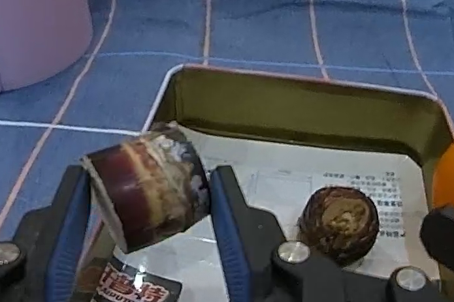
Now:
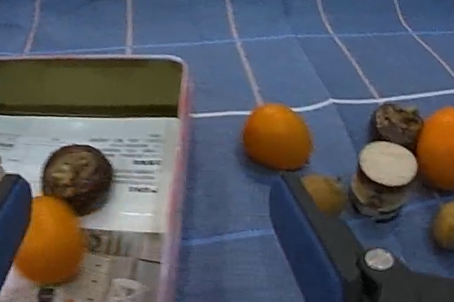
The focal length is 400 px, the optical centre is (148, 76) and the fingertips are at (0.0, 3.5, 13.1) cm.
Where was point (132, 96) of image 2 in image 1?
[369, 130]
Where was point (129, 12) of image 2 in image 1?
[313, 27]
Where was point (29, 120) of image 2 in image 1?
[244, 145]
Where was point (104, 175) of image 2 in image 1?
[375, 223]
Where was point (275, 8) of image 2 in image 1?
[447, 41]
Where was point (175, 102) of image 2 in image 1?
[416, 140]
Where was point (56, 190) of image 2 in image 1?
[334, 241]
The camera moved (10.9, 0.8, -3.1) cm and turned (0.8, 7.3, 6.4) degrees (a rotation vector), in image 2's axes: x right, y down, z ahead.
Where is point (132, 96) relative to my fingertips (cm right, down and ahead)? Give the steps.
Same point in image 1: (369, 130)
Lens distortion: too large to triangulate
Depth by eye ≈ 24.0 cm
Right of the camera = (x − centre x) × depth ÷ focal length = (132 − 148) × 24.0 ÷ 400 = -1.0 cm
Down from the camera = (y − centre y) × depth ÷ focal length = (96 − 76) × 24.0 ÷ 400 = 1.2 cm
Offset = (right, down, depth) − fingertips = (-1.0, 1.2, 24.0) − (0.0, 3.5, 13.1) = (-1.0, -2.3, 10.9) cm
Between the fingers? no
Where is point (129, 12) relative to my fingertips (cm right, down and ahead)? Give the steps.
Same point in image 1: (313, 27)
Lens distortion: too large to triangulate
Depth by eye ≈ 35.7 cm
Right of the camera = (x − centre x) × depth ÷ focal length = (129 − 148) × 35.7 ÷ 400 = -1.7 cm
Down from the camera = (y − centre y) × depth ÷ focal length = (12 − 76) × 35.7 ÷ 400 = -5.7 cm
Offset = (right, down, depth) − fingertips = (-1.7, -5.7, 35.7) − (0.0, 3.5, 13.1) = (-1.7, -9.2, 22.6) cm
Between the fingers? no
